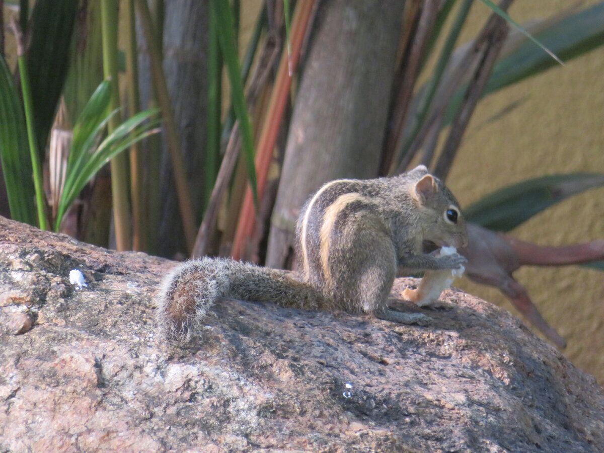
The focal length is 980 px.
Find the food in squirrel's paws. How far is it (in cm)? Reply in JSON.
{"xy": [434, 282], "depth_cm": 58.7}
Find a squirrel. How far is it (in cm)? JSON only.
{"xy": [332, 254], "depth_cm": 55.0}
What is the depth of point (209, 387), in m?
0.430
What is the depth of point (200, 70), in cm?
75.5
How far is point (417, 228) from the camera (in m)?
0.596
